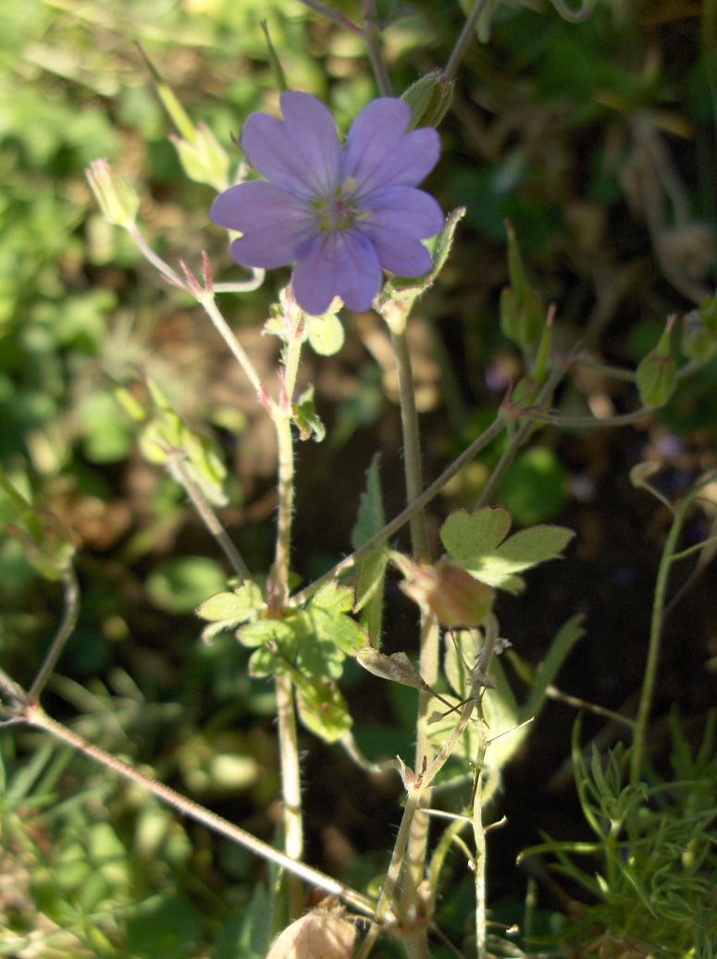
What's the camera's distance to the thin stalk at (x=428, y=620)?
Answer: 6.7 in.
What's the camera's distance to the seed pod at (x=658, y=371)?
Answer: 7.6 in.
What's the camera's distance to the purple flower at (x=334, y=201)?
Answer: 6.8 in.
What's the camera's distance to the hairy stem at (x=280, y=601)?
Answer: 7.1 in.
